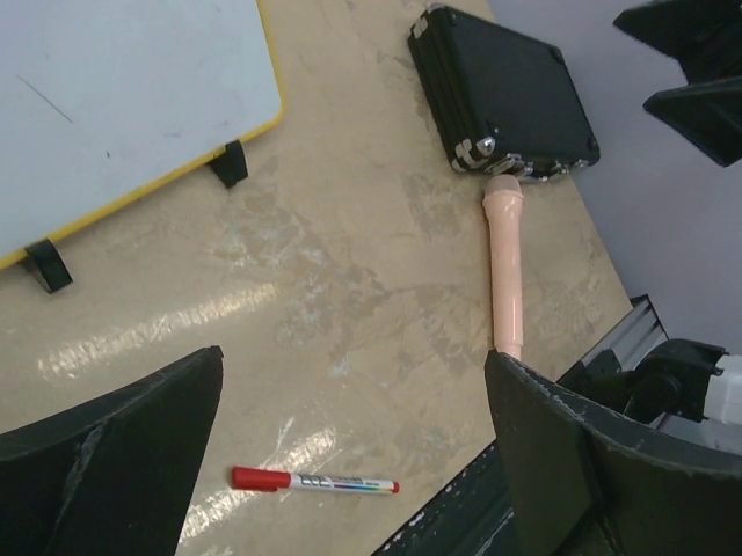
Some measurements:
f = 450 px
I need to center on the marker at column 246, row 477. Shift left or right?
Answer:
Pretty sure it's left.
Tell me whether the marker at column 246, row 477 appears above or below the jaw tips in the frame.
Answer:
The marker at column 246, row 477 appears below the jaw tips in the frame.
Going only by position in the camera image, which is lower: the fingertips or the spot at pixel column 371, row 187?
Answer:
In the camera image, the fingertips appear lower than the spot at pixel column 371, row 187.
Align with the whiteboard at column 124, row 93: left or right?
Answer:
Left.
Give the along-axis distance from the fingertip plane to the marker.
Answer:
24mm along the approach axis.
